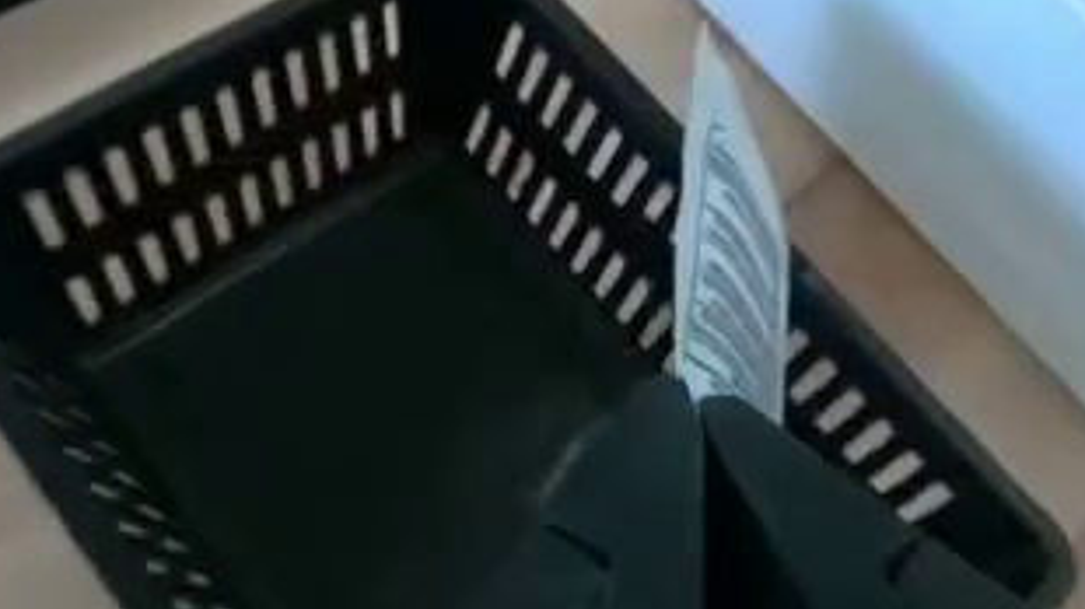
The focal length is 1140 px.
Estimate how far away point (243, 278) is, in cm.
21.9
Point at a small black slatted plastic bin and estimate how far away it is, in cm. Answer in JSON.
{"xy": [288, 281], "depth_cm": 22.1}
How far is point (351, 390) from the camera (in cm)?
21.4
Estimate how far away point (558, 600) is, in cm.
6.6
